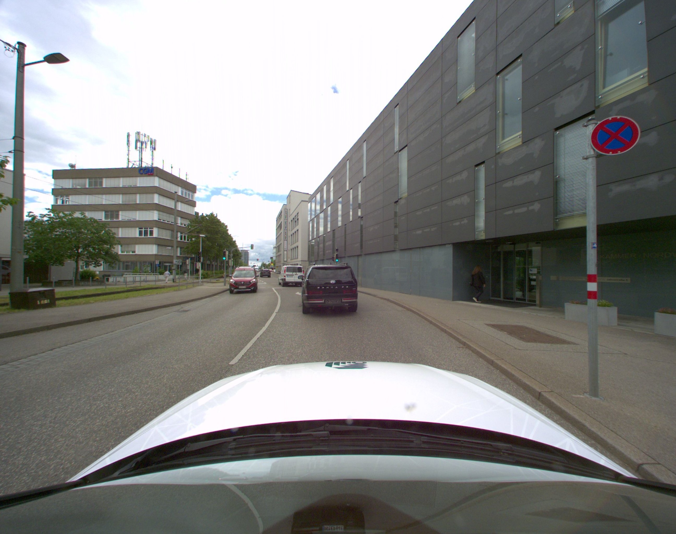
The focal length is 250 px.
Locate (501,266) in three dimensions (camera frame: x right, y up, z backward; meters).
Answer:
(7.86, -0.04, -12.54)

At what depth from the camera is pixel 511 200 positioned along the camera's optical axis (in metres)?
9.32

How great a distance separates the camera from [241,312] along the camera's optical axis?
932cm

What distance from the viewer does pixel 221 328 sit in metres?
6.80

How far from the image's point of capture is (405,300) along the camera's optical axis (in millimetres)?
11196

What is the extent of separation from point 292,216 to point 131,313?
167 ft

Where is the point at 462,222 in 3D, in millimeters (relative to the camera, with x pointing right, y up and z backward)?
(5428, 1902, -11438)

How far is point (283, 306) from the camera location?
34.1 ft

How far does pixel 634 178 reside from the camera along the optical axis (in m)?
6.34

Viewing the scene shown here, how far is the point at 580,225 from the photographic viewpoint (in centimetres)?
751

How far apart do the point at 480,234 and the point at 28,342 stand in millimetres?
14120

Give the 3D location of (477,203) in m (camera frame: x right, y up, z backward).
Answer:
(5.78, 2.64, -10.88)

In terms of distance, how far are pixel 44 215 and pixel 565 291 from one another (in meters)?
40.1

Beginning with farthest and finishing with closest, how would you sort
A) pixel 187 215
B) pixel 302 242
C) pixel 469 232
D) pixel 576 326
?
pixel 187 215 → pixel 302 242 → pixel 469 232 → pixel 576 326

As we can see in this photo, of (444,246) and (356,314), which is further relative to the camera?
(444,246)

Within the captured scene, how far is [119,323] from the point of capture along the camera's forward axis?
7669mm

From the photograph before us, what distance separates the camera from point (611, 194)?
265 inches

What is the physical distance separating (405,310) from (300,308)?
12.9 ft

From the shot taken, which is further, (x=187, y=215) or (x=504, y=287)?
(x=187, y=215)

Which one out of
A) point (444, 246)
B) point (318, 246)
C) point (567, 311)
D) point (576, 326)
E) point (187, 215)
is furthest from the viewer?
point (187, 215)

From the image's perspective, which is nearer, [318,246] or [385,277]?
[385,277]

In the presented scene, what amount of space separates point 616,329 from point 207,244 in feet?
181

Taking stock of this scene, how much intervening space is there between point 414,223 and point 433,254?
2.47 meters
